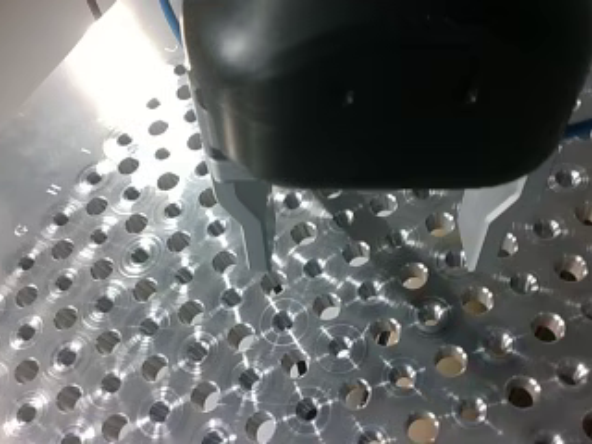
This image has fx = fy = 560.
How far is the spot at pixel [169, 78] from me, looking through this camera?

~245 millimeters

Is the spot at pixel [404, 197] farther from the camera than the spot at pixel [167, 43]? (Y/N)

N

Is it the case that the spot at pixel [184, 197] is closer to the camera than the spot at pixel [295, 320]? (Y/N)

N

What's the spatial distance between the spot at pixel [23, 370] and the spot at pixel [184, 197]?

~78 millimeters

